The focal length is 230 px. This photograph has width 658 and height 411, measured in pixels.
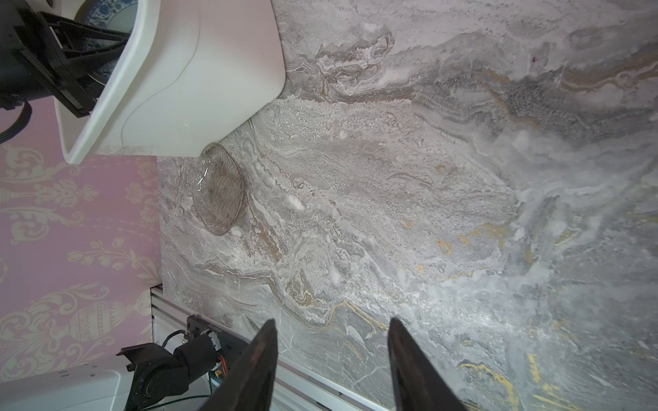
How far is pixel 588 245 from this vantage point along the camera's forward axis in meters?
0.178

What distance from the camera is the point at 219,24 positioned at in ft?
0.784

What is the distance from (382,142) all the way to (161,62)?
0.763 ft

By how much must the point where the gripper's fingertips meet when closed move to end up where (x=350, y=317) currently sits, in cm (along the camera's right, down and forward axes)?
(2.7, 8.9, 20.1)

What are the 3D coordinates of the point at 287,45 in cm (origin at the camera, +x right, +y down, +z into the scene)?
(-6.3, -21.0, 33.3)

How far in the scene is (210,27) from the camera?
0.230 m

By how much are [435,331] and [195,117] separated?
39.3cm

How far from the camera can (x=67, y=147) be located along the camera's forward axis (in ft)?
1.095

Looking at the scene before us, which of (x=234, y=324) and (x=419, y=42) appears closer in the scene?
(x=419, y=42)

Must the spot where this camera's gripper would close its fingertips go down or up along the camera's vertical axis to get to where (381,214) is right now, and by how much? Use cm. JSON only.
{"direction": "up", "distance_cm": 3.5}

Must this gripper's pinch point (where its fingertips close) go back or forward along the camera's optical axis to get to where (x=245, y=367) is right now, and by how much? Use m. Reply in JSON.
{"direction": "back", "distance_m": 0.026}

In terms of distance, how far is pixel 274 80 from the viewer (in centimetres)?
31.8

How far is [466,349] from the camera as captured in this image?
226 millimetres

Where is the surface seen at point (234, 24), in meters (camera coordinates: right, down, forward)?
(-0.108, -0.183, 0.257)

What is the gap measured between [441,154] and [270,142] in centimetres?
24.4

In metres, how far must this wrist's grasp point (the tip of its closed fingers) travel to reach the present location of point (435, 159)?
0.198

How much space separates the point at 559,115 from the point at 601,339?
0.166 m

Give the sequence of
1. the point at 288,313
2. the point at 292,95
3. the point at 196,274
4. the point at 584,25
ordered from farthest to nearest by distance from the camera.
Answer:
the point at 196,274 > the point at 288,313 > the point at 292,95 > the point at 584,25

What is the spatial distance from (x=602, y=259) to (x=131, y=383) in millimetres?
546

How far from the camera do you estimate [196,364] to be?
402 mm

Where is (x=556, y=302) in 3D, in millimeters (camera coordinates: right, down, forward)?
(185, 79, 189)

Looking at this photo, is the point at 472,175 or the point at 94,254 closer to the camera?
the point at 472,175

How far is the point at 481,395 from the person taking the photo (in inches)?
8.68

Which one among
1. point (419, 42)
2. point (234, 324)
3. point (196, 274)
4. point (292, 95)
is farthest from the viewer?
point (196, 274)

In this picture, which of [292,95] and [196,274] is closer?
[292,95]

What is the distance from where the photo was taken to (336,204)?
300 millimetres

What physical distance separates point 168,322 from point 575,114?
80.7 cm
